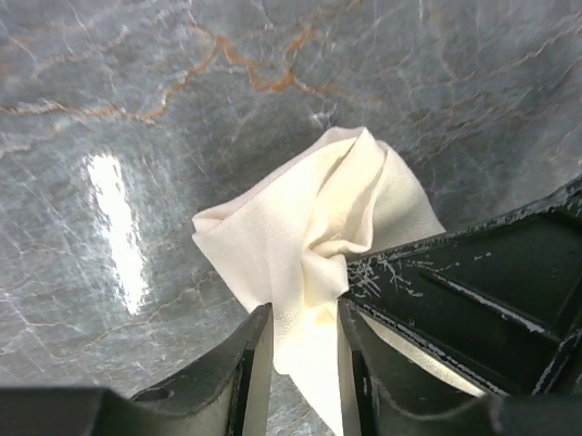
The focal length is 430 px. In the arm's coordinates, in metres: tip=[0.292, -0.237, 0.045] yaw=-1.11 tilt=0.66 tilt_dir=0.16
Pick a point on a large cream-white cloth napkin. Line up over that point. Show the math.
Large cream-white cloth napkin: pixel (314, 233)
Going straight down, the gripper lands at: (294, 297)
Gap right in the picture ~ 0.007 m
Gap up in the picture ~ 0.026 m
Picture right, in the arm's axes = (cos(yaw), sin(yaw)) = (cos(-1.11), sin(-1.11)) = (0.445, -0.896)
Picture up, in the arm's axes = (-sin(yaw), cos(yaw)) = (0.896, 0.445)
Move = gap right * picture right + gap up * picture up = 0.007 * (0.445, -0.896) + 0.026 * (0.896, 0.445) = (0.026, 0.005) m
Goal = tip + move = (0.292, -0.237) + (0.026, 0.005) = (0.318, -0.232) m
Distance to move = sqrt(0.026**2 + 0.005**2) = 0.026 m
Lined up before moving (within 0.02 m)? 0.026 >= 0.02, so no
